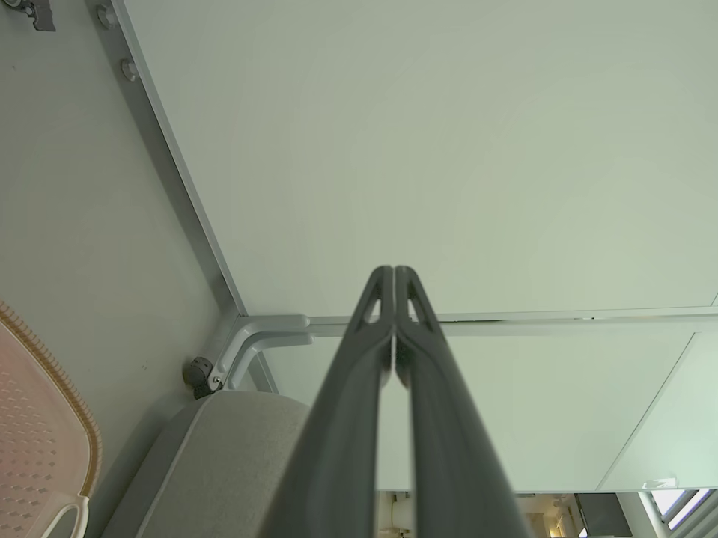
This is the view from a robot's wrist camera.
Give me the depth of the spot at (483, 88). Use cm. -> 57.3 cm.
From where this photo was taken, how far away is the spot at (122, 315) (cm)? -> 65.9 cm.
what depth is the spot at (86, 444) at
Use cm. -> 42.1 cm.
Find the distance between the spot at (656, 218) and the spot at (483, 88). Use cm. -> 43.2 cm.
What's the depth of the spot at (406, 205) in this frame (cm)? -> 72.2 cm.
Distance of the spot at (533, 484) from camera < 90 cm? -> No.
